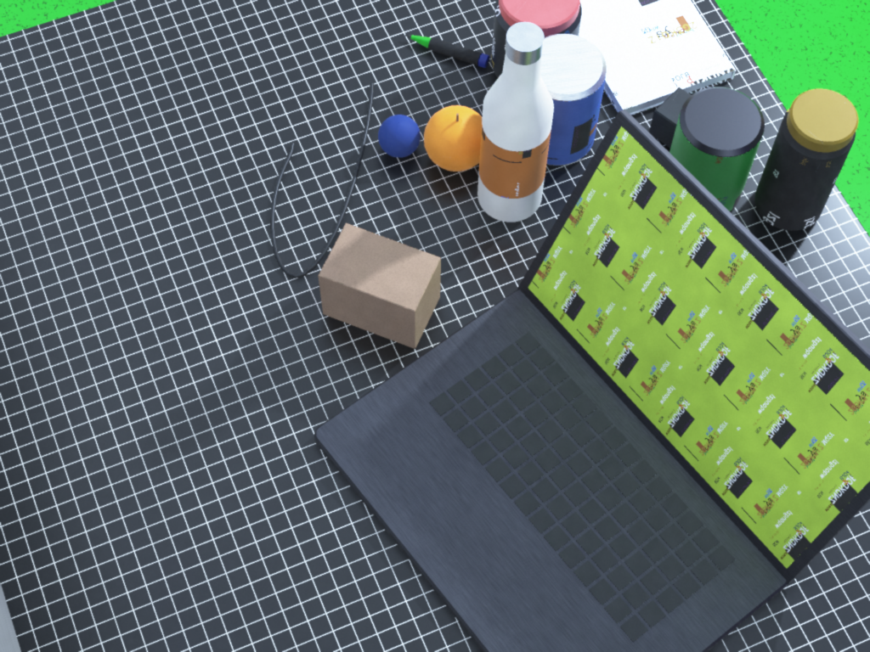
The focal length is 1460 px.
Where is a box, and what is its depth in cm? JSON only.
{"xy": [380, 285], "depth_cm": 123.7}
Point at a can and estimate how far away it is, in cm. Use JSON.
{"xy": [719, 140], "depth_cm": 126.2}
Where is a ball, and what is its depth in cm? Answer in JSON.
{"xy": [398, 136], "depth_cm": 135.0}
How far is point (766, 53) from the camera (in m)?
2.299
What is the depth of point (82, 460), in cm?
123.9
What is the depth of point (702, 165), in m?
1.279
